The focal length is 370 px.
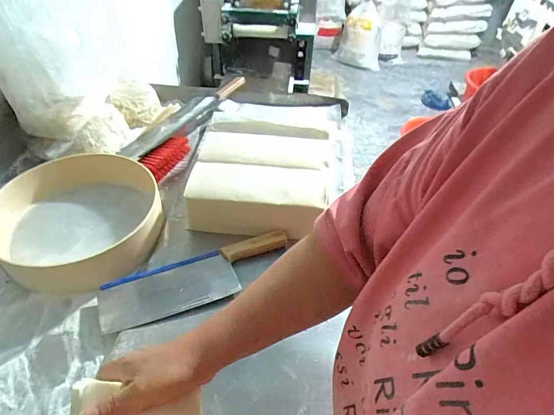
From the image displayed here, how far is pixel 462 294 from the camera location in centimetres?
20.1

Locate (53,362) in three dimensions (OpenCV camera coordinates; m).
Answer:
(-0.319, 0.222, 0.507)

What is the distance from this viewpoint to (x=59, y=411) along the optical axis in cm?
46.3

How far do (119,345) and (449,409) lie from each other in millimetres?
481

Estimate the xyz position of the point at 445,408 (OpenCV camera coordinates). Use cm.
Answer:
(8.1, 9.7, 17.5)

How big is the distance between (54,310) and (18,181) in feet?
0.910

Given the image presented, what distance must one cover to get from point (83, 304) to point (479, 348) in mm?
585

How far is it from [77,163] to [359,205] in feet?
2.028

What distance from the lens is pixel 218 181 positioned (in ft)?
2.144

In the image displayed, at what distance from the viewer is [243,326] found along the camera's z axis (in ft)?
1.141

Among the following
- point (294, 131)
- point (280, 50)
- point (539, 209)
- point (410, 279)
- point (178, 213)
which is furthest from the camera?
point (280, 50)

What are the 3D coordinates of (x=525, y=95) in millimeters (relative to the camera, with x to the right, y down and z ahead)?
(125, -56, 197)

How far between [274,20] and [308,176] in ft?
4.616

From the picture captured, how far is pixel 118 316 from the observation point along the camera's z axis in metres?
0.543

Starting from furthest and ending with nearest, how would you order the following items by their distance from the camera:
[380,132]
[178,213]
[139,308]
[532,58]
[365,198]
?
1. [380,132]
2. [178,213]
3. [139,308]
4. [365,198]
5. [532,58]

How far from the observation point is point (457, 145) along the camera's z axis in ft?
0.753

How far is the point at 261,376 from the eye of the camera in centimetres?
48.8

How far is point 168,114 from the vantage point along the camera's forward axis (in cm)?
100.0

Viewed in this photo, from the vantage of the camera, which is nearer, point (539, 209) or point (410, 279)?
point (539, 209)

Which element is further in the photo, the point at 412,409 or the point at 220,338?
the point at 220,338

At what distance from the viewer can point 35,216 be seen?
70.4 cm

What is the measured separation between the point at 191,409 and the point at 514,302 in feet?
0.962

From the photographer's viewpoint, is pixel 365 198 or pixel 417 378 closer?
pixel 417 378
